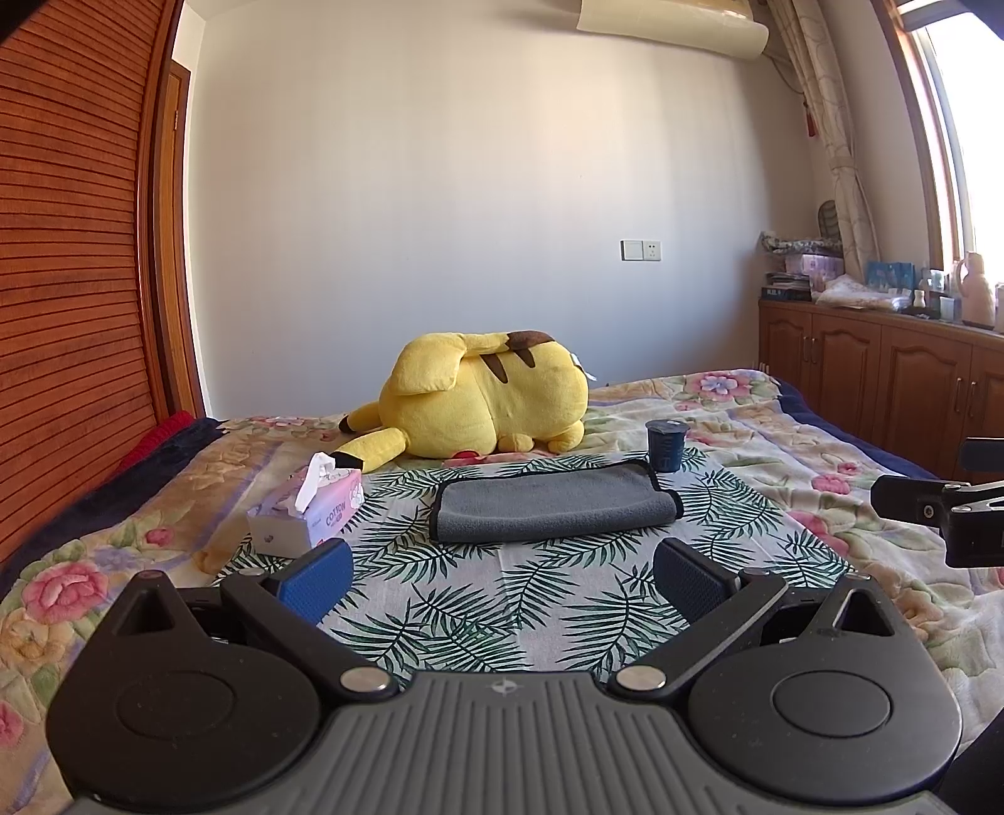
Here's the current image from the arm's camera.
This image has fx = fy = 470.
Turned upside down by a half turn, would the image show the pink tissue box at (280, 533) in its left half?
[1] no [2] yes
-> [1]
If the camera were level and pointing due south, would the pink tissue box at (280, 533) be toward the east or west?
[1] west [2] east
-> [2]
